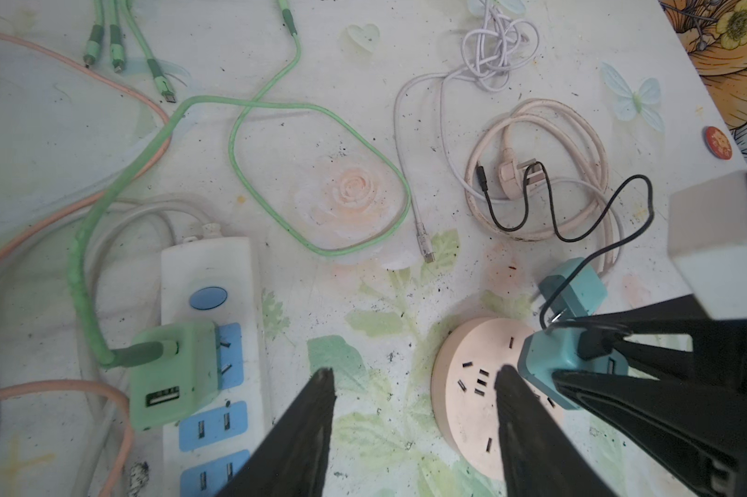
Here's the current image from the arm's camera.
> Is the straight-line separation between the round pink socket @ column 457, row 422 and the gripper's fingertips at most 3 in? Reply YES or NO.
NO
> Of the white power strip @ column 206, row 268 and the green adapter @ column 175, row 370, which one is closer to the gripper's fingertips?
green adapter
